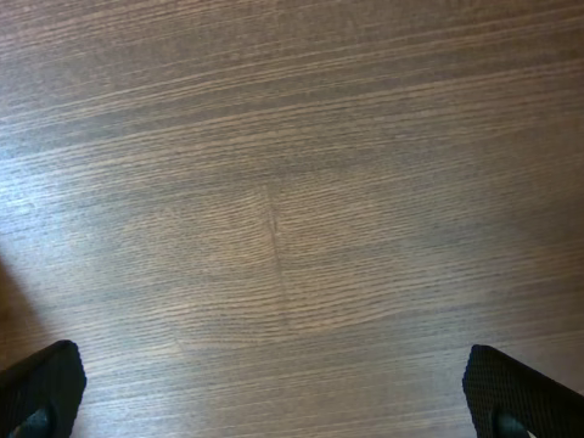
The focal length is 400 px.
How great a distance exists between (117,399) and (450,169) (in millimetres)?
267

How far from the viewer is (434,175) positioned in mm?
246

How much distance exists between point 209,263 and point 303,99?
0.116m

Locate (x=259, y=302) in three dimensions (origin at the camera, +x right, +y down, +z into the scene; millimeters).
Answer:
(-21, 54, 256)

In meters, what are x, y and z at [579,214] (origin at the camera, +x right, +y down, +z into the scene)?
(0.181, -0.003, 0.255)

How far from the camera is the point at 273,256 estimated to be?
251 mm

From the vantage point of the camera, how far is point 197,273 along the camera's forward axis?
0.250 m

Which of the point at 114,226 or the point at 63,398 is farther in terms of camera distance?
the point at 114,226

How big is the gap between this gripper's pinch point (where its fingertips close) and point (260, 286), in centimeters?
16.0

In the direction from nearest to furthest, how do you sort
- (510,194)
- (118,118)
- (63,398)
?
(63,398) < (118,118) < (510,194)

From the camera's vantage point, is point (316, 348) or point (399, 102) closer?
point (399, 102)

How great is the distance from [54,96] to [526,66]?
27.9 cm

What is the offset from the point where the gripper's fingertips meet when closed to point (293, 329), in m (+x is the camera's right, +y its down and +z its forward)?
(0.005, 0.038, 0.166)

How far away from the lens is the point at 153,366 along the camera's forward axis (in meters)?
0.261

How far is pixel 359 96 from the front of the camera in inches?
9.25

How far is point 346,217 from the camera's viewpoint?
24.8cm

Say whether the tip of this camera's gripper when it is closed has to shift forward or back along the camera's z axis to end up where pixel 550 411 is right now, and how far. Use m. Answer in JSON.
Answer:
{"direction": "back", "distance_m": 0.026}

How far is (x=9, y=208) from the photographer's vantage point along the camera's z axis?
0.237 m

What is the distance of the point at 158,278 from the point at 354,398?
156 mm

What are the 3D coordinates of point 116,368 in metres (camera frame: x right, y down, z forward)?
(-0.119, 0.101, 0.260)

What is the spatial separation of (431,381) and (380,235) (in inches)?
4.34

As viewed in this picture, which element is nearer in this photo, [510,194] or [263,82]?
[263,82]

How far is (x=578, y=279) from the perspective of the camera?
0.264m

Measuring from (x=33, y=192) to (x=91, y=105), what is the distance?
6.6 centimetres

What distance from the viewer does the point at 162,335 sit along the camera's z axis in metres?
0.257

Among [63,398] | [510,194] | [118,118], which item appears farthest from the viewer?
[510,194]

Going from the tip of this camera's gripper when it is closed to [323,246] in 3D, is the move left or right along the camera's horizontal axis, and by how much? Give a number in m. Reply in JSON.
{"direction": "right", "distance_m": 0.024}
